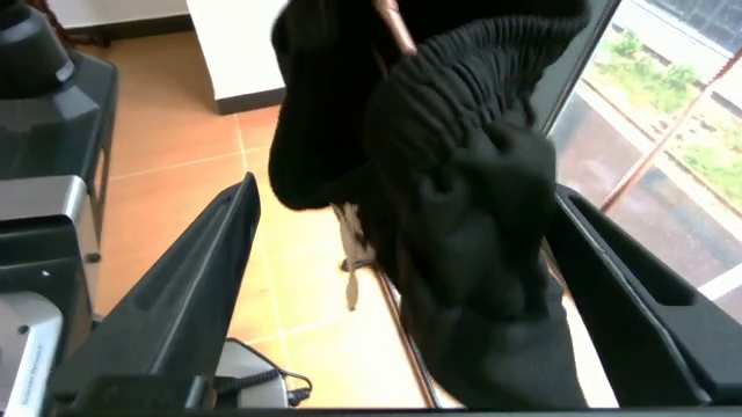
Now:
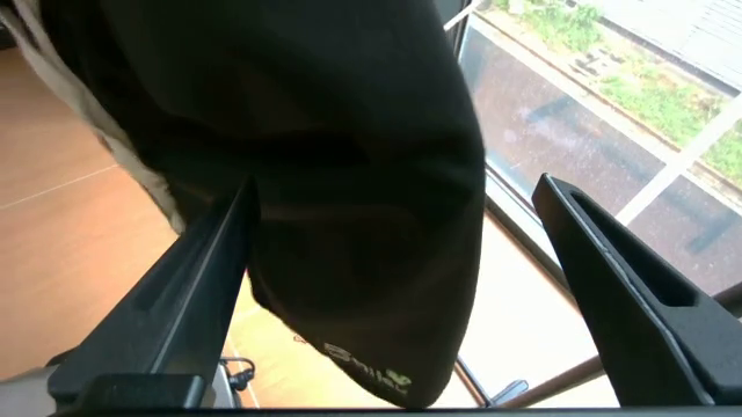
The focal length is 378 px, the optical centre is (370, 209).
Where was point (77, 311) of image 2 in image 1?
hidden
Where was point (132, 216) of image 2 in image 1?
hidden
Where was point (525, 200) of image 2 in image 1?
hidden
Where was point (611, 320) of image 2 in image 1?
on the gripper
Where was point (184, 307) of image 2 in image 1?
on the gripper
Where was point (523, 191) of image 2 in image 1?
hidden
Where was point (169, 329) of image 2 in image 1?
on the gripper
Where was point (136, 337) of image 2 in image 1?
on the gripper
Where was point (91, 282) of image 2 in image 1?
hidden
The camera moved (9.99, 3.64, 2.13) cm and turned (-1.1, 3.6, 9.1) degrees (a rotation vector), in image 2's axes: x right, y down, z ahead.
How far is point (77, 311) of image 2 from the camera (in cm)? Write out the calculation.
Match in image 1: hidden, so can't triangulate
Depth by eye ≈ 100.2 cm
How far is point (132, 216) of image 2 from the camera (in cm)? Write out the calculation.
Match in image 1: hidden, so can't triangulate
Depth by eye ≈ 116.2 cm
